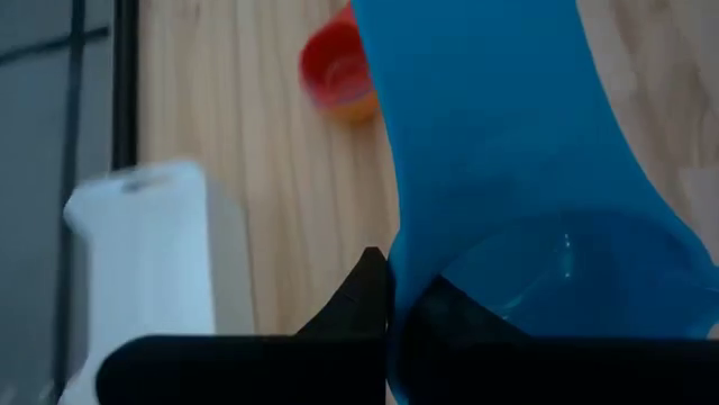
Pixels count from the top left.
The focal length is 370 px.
Work out how far the spot at (x=634, y=68) is from the camera's viewpoint.
(A) 23.8 centimeters
(B) 33.4 centimeters
(C) 46.9 centimeters
B
Find the distance between the spot at (x=93, y=61) and the camera.
(A) 461.9 centimeters
(B) 779.6 centimeters
(C) 273.7 centimeters
(D) 162.2 centimeters
D
I'd like the distance from the camera to the spot at (x=94, y=342).
(A) 16.5 centimeters
(B) 32.1 centimeters
B
what depth is the spot at (x=41, y=36) at
(A) 114.8 centimeters
(B) 76.5 centimeters
(C) 172.3 centimeters
(D) 258.5 centimeters
C
How far back from the lens is the spot at (x=65, y=98)?
(A) 554.7 centimeters
(B) 160.8 centimeters
(C) 242.9 centimeters
(D) 367.1 centimeters
B
